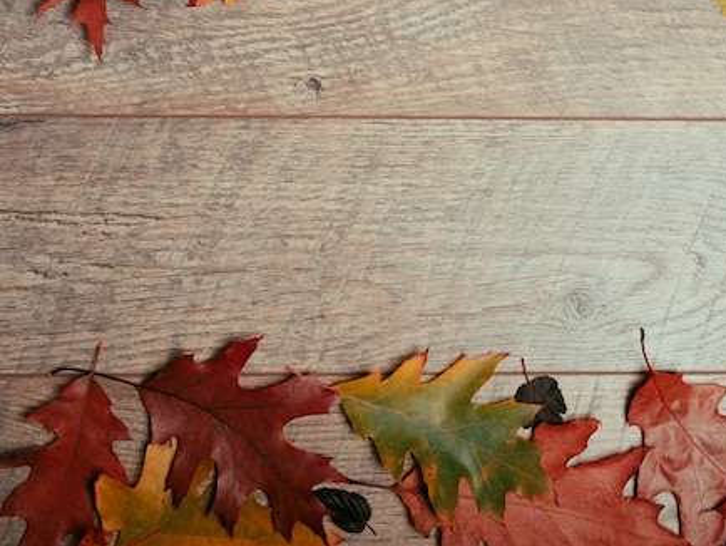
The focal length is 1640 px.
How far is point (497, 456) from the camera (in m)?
0.984
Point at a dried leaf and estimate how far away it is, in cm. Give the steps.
Location: (447, 432)
Edges: (338, 384), (547, 484)
Size in the image = √((547 − 338)² + (484 − 384)²) = 232 px
Actual size ≈ 14.0 cm
Distance from the camera = focal length × actual size / size in the image = 1640 × 14.0 / 232 = 99.0 cm
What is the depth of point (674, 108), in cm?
102.2
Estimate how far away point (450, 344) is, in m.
1.011
